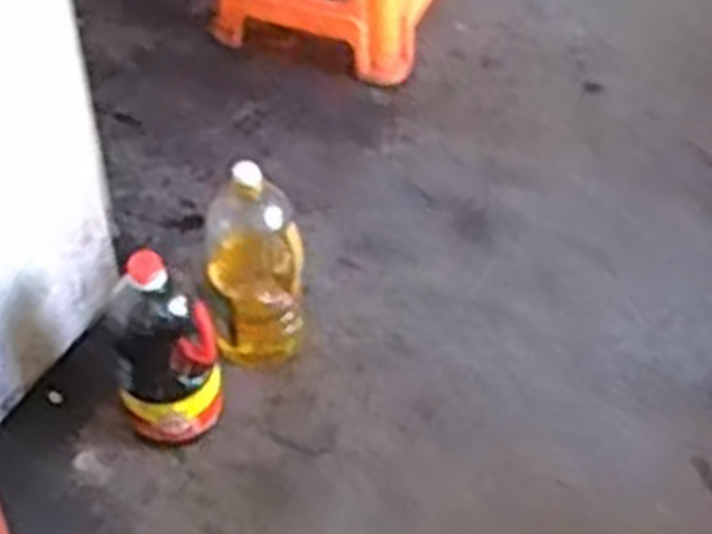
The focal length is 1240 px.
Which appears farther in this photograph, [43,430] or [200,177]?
[200,177]

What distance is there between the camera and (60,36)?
1.243 m

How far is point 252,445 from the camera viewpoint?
145.9 centimetres

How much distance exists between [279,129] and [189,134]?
0.424 feet

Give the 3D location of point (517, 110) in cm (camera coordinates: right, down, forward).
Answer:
(23.5, -22.9, 180.2)

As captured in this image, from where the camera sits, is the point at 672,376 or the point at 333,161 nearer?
the point at 672,376

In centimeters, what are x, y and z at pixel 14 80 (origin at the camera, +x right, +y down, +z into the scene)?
(-34.1, -18.6, 121.3)

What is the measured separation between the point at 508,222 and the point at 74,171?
60.8 cm

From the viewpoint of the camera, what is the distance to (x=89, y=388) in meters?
1.499

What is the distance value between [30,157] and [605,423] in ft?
2.351

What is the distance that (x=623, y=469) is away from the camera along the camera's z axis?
1420mm

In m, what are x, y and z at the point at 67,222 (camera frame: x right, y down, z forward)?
(-0.324, -0.049, 1.376)

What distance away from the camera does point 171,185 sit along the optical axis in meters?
1.696

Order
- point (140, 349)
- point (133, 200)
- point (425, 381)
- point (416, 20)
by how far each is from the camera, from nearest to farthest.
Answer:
point (140, 349) → point (425, 381) → point (133, 200) → point (416, 20)

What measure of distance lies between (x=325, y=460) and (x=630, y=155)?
0.651m

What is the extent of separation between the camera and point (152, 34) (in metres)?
1.933

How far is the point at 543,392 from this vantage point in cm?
148.0

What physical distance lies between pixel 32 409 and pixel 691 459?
2.513 ft

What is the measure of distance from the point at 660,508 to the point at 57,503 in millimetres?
659

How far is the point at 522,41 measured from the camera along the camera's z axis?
1884mm

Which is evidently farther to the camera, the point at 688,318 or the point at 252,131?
the point at 252,131

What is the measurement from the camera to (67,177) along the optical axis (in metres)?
1.344

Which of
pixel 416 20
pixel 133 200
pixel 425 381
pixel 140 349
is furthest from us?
pixel 416 20
